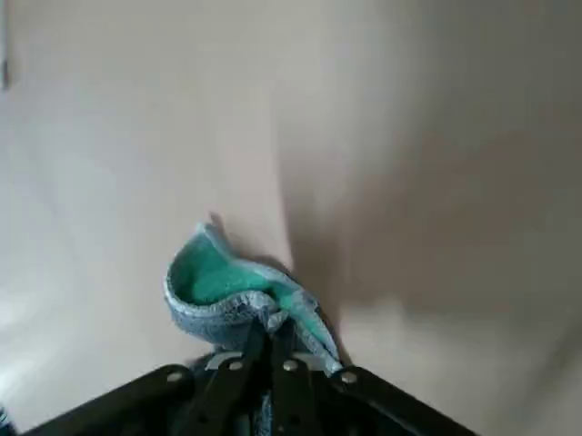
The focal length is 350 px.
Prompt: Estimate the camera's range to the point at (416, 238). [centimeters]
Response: 12.7

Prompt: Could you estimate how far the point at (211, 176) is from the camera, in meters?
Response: 0.160

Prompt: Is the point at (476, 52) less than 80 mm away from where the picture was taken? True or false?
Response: False

